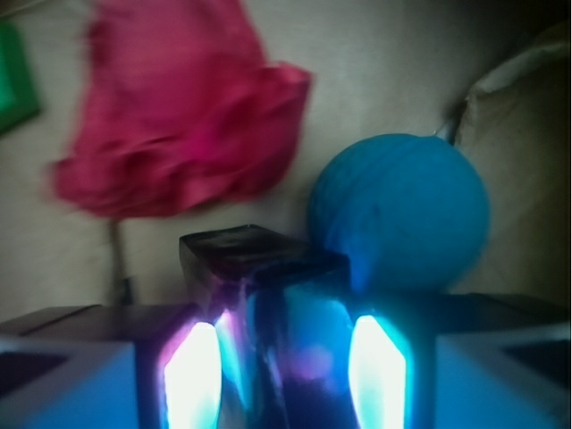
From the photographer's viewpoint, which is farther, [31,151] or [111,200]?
[31,151]

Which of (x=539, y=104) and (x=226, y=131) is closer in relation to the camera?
(x=226, y=131)

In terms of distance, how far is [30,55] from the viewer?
0.082m

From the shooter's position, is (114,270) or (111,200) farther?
(114,270)

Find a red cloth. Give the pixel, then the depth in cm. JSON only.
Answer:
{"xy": [180, 125], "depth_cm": 4.2}

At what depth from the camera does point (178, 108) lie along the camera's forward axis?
0.041 m

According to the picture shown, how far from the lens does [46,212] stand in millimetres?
92

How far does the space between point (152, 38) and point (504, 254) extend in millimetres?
109

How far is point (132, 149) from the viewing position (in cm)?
5.5

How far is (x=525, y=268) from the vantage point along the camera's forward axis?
0.089 m

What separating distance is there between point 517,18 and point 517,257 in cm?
7.3

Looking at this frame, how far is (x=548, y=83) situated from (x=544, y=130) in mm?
14

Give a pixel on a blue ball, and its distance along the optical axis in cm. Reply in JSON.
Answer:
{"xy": [402, 210], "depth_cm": 5.3}

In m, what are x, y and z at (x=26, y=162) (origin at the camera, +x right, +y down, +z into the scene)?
(-0.079, -0.018, 0.089)

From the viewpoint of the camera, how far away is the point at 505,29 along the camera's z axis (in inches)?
2.97

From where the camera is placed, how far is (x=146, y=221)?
9.2 centimetres

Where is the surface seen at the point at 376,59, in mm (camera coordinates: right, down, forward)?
(29, -44, 79)

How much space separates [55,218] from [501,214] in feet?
0.463

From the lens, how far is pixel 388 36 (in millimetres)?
77

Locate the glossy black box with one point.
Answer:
(269, 269)
